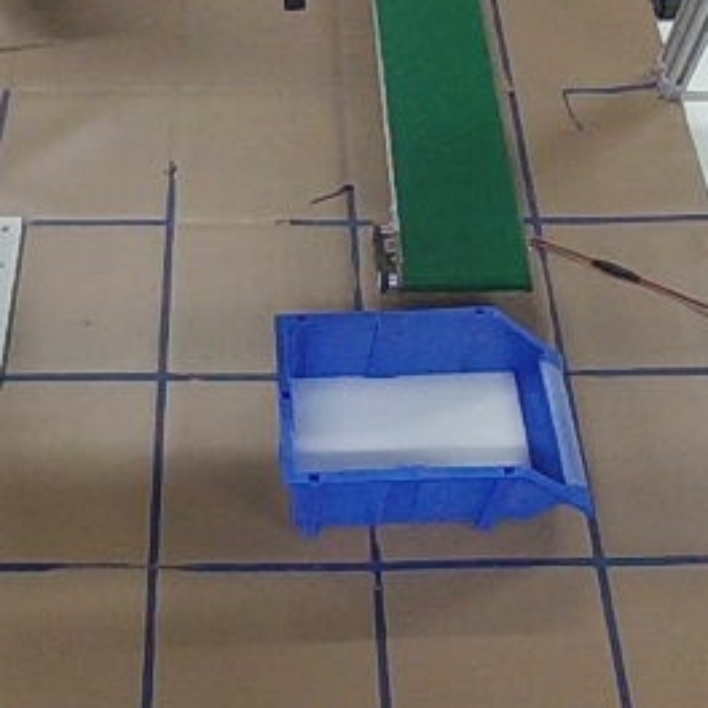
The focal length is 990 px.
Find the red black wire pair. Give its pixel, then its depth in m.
(610, 269), 1.256 m
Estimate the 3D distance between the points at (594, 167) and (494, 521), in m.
0.561
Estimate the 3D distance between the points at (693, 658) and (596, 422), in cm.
28.2
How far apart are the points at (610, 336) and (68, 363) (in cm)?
65.6
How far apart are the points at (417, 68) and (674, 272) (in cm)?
43.6
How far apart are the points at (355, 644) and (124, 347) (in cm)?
45.3
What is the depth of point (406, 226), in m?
1.192
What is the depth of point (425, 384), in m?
1.144
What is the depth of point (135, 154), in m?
1.357
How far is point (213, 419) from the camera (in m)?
1.153
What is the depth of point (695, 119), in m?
1.487
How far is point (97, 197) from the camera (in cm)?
132.3
